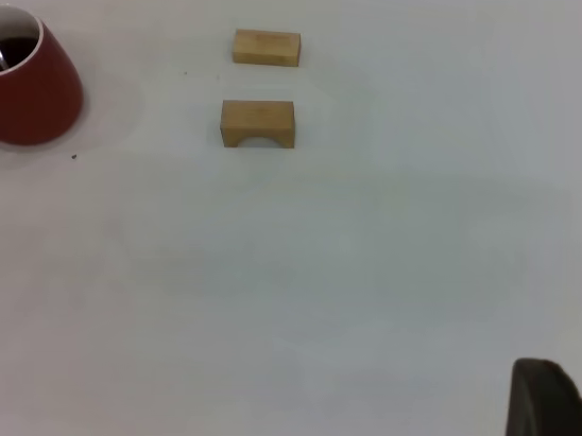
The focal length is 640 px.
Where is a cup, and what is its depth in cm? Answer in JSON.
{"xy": [40, 88], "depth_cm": 51.7}
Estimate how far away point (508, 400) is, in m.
0.466
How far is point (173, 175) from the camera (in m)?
0.545
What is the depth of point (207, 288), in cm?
49.7
